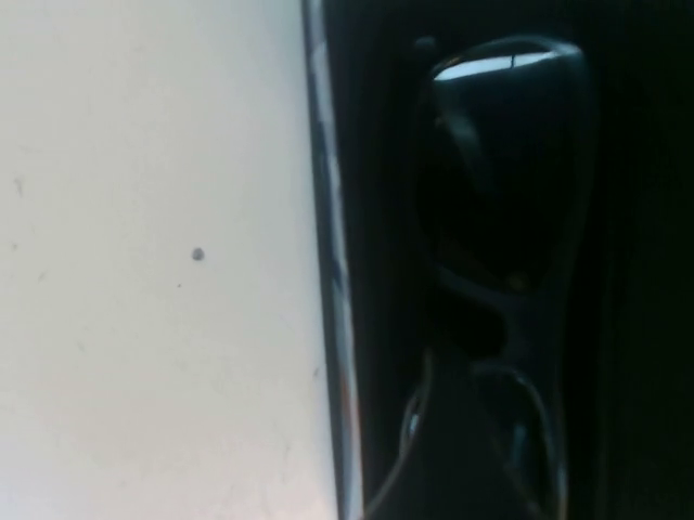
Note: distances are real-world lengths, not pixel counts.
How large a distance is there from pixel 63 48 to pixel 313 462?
12.5 cm

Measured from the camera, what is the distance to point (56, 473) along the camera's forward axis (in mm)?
178

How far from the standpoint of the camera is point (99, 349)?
17.4 centimetres

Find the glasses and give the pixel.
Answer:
(504, 217)

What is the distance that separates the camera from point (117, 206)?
0.167 m

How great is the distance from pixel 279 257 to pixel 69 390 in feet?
0.214

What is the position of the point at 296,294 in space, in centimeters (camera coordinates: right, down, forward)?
(-1.3, 0.5, 17.6)

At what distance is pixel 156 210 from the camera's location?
0.169 metres

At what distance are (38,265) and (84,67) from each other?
0.051 meters

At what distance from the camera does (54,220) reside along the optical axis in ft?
0.544

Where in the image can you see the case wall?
(331,304)

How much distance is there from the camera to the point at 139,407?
178 mm

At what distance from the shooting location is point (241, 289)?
0.575 feet

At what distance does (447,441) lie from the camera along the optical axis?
0.083 metres

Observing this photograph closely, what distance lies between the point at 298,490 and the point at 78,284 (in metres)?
0.082

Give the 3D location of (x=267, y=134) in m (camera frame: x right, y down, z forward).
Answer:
(-0.020, -0.035, 0.167)
